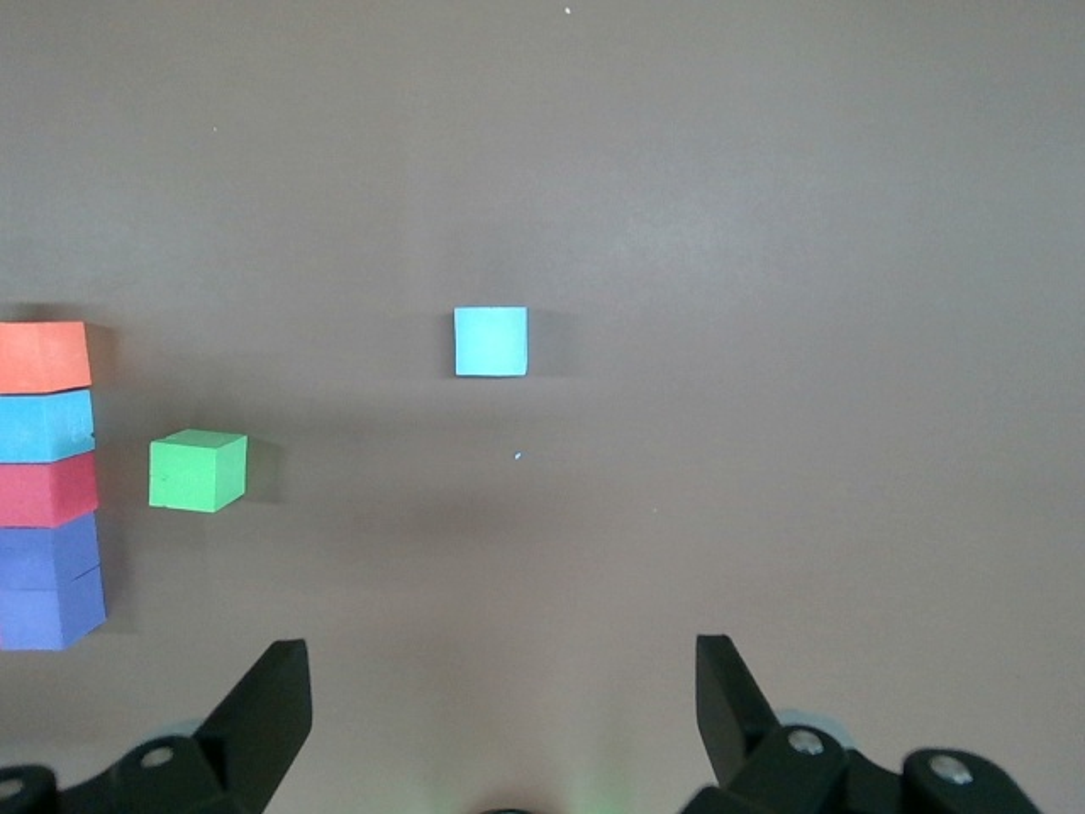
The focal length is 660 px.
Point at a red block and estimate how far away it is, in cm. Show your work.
Pixel: (43, 496)
Opposite edges: (44, 466), (50, 526)
Size in pixels = √((50 - 44)² + (526 - 466)²) = 60 px
Real size ≈ 5.7 cm
Depth = focal length × real size / size in pixels = 660 × 5.7 / 60 = 62.7 cm
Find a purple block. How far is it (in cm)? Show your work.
Pixel: (39, 558)
Opposite edges: (43, 527), (53, 589)
Size in pixels = √((53 - 43)² + (589 - 527)²) = 63 px
Real size ≈ 5.9 cm
Depth = focal length × real size / size in pixels = 660 × 5.9 / 63 = 61.8 cm
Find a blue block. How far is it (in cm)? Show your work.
Pixel: (492, 334)
Opposite edges: (456, 341), (528, 341)
Size in pixels = 528 - 456 = 72 px
Real size ≈ 6.2 cm
Depth = focal length × real size / size in pixels = 660 × 6.2 / 72 = 56.8 cm
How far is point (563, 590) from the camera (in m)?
0.66
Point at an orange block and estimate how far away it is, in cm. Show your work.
Pixel: (43, 355)
Opposite edges: (45, 323), (45, 392)
Size in pixels = 392 - 323 = 69 px
Real size ≈ 6.2 cm
Depth = focal length × real size / size in pixels = 660 × 6.2 / 69 = 59.3 cm
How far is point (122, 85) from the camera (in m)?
0.59
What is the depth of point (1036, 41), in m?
0.58
